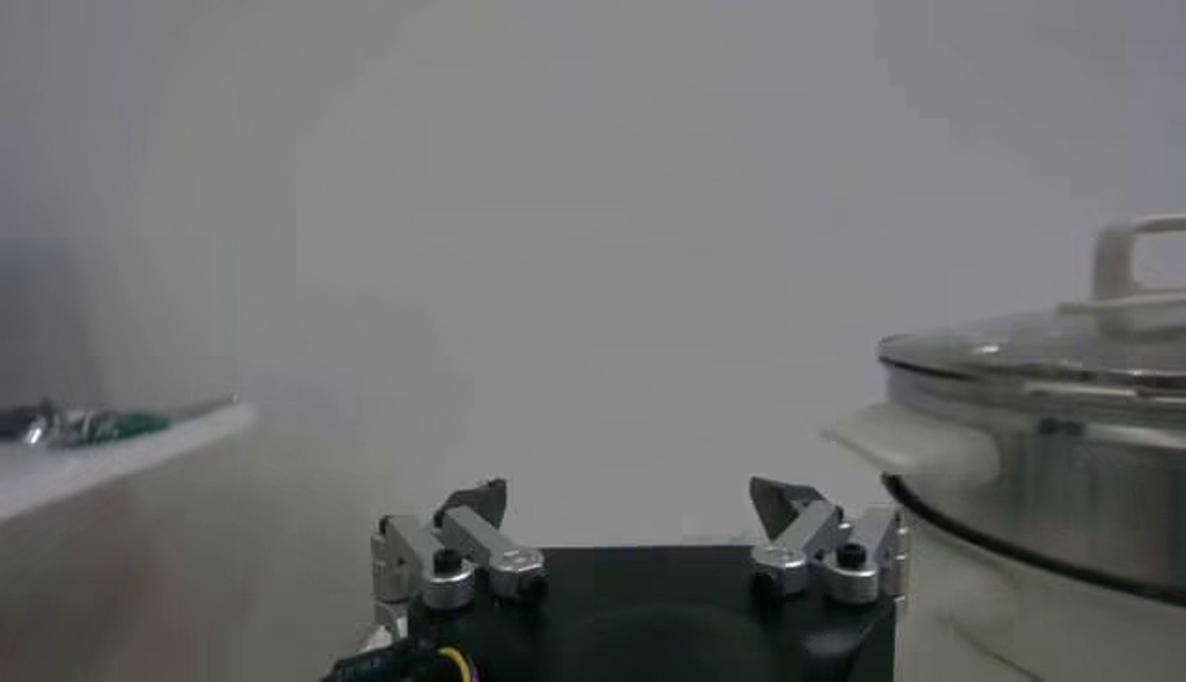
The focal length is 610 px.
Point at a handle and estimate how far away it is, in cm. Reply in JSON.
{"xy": [912, 443], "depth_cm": 27.3}
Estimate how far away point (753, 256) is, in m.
0.613
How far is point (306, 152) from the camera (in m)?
0.618
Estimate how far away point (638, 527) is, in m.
0.646
